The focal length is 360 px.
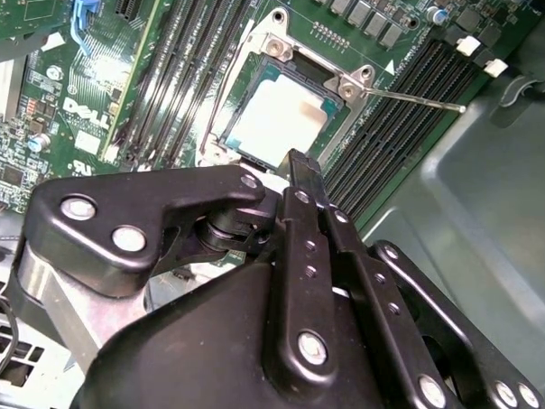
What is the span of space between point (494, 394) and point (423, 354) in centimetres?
2.2

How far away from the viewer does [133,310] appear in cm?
7.0

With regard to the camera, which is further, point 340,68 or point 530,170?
point 340,68

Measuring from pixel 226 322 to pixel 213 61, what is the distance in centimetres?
15.7

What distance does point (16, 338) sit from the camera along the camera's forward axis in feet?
0.76

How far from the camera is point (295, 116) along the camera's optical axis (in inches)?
7.83

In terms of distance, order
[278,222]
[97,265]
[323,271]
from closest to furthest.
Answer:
[97,265] < [323,271] < [278,222]

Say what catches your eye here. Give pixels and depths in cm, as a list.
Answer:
- thin locking lever (414, 98): 19.9 cm

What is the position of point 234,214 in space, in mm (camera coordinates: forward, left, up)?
(108, 12, -3)

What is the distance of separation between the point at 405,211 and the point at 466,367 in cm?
14.1

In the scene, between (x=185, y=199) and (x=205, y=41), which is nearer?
(x=185, y=199)

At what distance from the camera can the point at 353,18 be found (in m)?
0.17

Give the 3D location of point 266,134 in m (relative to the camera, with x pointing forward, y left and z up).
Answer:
(0.205, 0.003, 0.040)

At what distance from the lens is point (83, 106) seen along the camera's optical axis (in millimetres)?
201

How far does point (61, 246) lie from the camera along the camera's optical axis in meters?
0.07

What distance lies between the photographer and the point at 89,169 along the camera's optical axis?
0.22 m

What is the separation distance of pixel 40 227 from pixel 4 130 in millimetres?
189

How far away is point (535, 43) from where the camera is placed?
183mm
